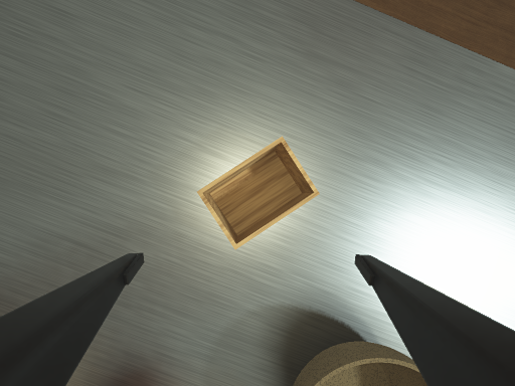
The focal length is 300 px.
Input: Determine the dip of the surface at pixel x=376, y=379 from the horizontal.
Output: ~0°.
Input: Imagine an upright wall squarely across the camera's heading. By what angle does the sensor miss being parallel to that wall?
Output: ~87°.
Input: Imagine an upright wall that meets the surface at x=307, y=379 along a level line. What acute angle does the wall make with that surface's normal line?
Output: ~84°.
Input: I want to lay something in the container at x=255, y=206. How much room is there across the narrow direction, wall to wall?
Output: ~4.5 cm.
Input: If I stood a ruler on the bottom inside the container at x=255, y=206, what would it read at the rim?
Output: ~4.7 cm.
